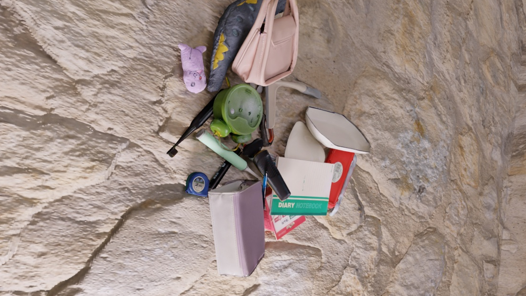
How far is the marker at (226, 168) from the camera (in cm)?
103.7
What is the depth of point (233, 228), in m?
0.969
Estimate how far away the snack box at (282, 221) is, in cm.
115.0
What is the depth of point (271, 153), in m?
1.125
